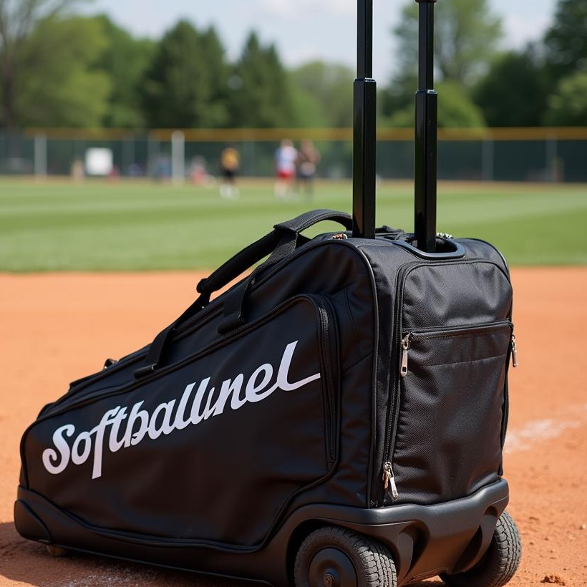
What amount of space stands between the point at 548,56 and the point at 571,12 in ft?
10.2

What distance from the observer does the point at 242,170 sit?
1844 inches

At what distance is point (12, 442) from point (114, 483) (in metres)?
1.78

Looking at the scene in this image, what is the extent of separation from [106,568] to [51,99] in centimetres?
7218

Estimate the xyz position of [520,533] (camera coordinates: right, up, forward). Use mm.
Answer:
(763, -810, 3384)

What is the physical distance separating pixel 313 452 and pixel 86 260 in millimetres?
10413

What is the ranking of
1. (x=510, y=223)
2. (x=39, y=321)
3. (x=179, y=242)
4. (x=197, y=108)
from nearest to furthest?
(x=39, y=321) → (x=179, y=242) → (x=510, y=223) → (x=197, y=108)

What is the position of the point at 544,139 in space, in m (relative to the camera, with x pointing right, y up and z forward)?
(10.18, 6.26, 40.75)

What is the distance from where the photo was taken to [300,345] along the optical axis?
250 cm

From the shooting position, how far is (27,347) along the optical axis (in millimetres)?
6893

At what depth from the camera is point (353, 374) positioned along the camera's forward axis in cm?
244

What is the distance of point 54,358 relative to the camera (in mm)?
6481

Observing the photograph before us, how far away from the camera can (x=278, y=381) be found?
2.54 metres

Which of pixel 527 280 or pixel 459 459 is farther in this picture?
pixel 527 280

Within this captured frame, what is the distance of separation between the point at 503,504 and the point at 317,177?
4357 cm

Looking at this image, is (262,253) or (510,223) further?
(510,223)

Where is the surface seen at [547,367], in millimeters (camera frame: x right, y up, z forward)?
(1634, -476, 6450)

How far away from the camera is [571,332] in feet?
25.5

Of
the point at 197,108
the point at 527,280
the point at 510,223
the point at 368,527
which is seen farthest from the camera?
the point at 197,108

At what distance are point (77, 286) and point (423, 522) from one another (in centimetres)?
815

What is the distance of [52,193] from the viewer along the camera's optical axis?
32.5 m

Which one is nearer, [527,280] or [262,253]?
[262,253]

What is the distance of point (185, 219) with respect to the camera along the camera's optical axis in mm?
20255
